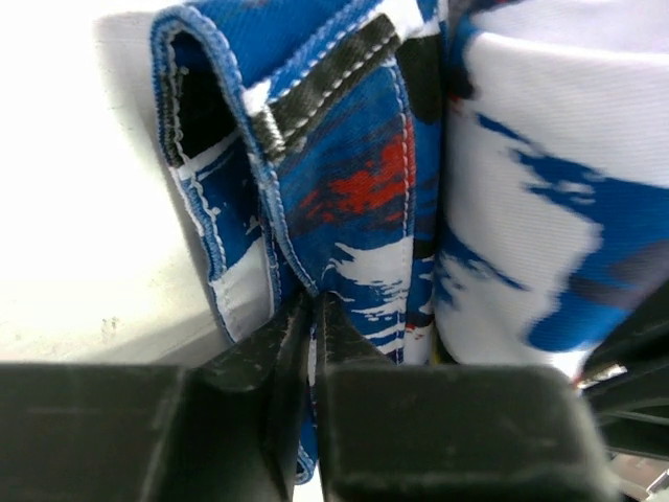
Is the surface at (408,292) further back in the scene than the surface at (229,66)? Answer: Yes
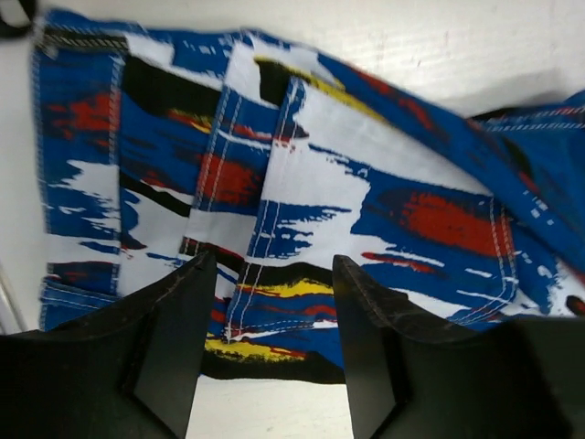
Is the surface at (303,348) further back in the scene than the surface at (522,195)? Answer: Yes
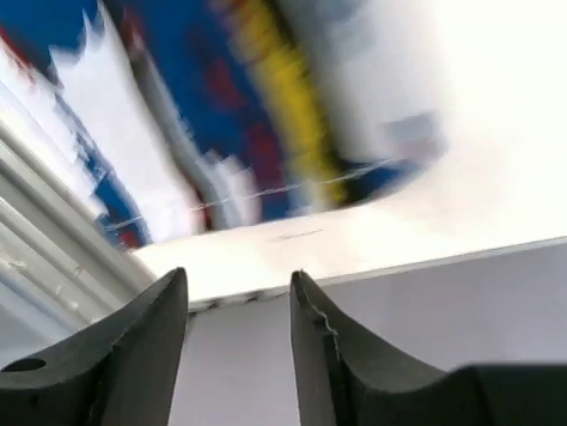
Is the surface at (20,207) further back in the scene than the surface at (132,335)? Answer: Yes
